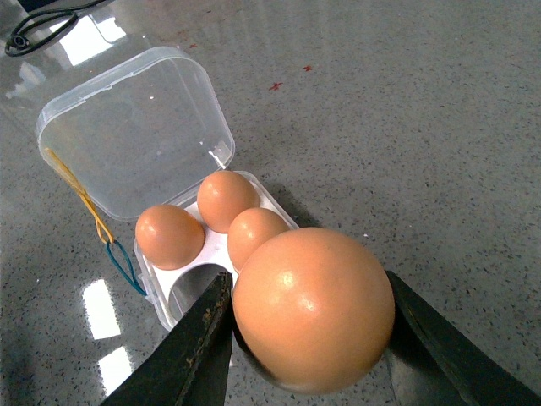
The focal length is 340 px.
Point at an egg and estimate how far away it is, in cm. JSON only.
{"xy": [312, 309], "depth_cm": 7.3}
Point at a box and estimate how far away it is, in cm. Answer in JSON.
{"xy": [181, 284], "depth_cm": 22.0}
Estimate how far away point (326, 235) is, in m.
0.086
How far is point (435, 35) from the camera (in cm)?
37.2
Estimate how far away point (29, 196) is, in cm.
38.5
